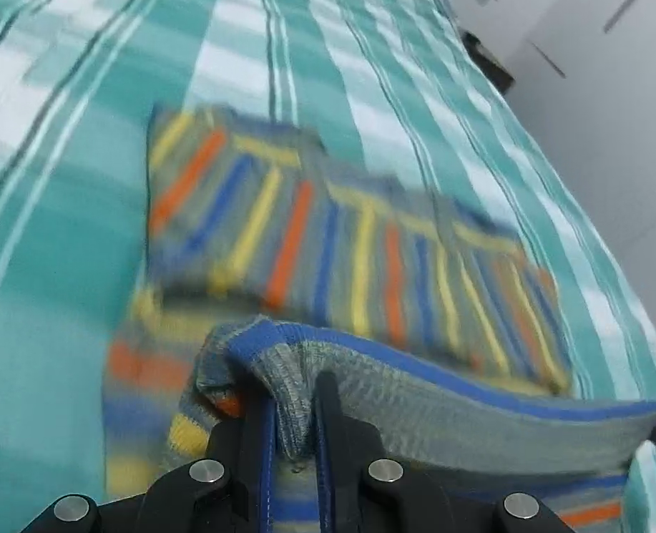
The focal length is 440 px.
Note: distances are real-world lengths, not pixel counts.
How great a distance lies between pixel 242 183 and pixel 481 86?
34.62 inches

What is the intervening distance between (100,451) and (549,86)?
204.2 cm

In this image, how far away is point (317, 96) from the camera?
17.66 inches

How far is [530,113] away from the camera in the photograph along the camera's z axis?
1.731m

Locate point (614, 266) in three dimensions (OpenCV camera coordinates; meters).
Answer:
(0.509, -0.001, 0.660)

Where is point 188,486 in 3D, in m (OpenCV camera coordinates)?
(-0.025, 0.040, 0.070)

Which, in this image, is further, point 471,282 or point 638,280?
point 638,280

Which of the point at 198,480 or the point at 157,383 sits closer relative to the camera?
the point at 198,480

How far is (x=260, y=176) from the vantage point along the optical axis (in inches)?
12.21

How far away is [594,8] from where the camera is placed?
142.9 cm

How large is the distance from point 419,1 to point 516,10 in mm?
787

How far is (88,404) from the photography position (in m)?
0.163

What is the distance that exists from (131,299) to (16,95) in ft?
0.592

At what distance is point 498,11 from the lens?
1.692 metres

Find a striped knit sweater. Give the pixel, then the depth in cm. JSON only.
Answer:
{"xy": [354, 255], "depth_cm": 31.6}

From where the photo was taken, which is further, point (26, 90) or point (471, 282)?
point (471, 282)

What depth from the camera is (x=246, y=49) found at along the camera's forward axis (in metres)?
0.444

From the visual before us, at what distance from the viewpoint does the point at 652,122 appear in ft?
3.908
